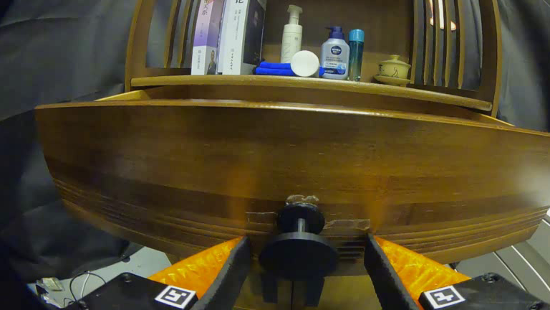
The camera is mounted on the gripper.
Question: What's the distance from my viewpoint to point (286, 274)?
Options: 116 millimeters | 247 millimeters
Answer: 116 millimeters

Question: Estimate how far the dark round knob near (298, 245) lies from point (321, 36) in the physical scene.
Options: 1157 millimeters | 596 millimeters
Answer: 596 millimeters

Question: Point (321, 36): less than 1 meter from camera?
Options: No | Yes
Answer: Yes

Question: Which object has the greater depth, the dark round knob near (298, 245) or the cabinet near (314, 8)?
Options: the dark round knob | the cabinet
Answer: the cabinet

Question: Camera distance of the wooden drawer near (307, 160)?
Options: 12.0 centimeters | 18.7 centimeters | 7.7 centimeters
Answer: 12.0 centimeters

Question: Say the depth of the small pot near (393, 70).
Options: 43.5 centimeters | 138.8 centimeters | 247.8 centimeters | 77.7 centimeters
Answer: 43.5 centimeters

